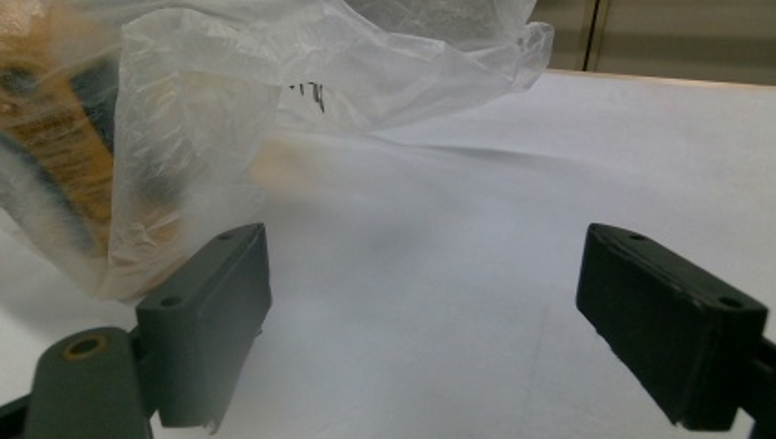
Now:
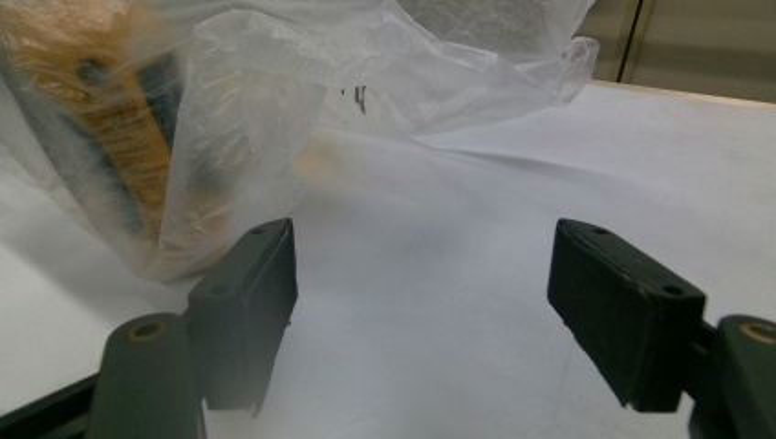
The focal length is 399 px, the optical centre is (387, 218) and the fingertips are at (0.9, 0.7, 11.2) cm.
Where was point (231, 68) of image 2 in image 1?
[167, 70]
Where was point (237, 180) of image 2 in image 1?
[181, 186]
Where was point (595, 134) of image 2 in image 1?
[558, 121]
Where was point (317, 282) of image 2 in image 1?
[289, 288]
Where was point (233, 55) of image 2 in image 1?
[167, 56]
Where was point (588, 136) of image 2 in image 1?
[551, 124]
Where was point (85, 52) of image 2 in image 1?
[4, 59]
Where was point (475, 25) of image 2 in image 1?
[425, 14]
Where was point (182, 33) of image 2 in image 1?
[114, 36]
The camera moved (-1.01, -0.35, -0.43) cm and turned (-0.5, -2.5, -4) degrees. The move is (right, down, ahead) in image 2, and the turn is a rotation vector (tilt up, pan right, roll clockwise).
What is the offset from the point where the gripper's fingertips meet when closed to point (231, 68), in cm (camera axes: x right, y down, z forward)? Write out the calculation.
Match in image 1: (167, 70)
Lens distortion: small
With the camera's turn undone = (167, 70) rotated by (0.5, 2.5, 4) degrees = (199, 55)
Disparity in x = 199 − 231 = -32 px
Pixels from centre = 199 − 387 = -188 px
Depth = (focal length × move right − pixels from centre × move ahead) ÷ disparity = (399 × (-1.01) − (-188) × (-0.43)) ÷ (-32) = (-402.99 − 80.84) ÷ (-32) = -483.83 ÷ (-32) = 15.1 cm
Right of the camera = (x − centre x) × depth ÷ focal length = (231 − 387) × 15.1 ÷ 399 = -5.9 cm
Down from the camera = (y − centre y) × depth ÷ focal length = (68 − 218) × 15.1 ÷ 399 = -5.7 cm
Offset = (right, down, depth) − fingertips = (-5.9, -5.7, 15.1) − (0.9, 0.7, 11.2) = (-6.8, -6.4, 3.9) cm
Between the fingers? no
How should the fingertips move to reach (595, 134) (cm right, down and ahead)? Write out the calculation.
Match in image 1: (558, 121)
Lens distortion: small
With the camera's turn undone = (558, 121) rotated by (0.5, 2.5, 4) degrees = (586, 128)
Disparity in x = 586 − 595 = -9 px, too small to triangulate
Estimated depth ≈ 31.2 cm
Right of the camera ≈ 16.4 cm
Down from the camera ≈ -6.7 cm
Offset = (right, down, depth) − fingertips = (16.4, -6.7, 31.2) − (0.9, 0.7, 11.2) = (15.5, -7.4, 20.0) cm
Between the fingers? no
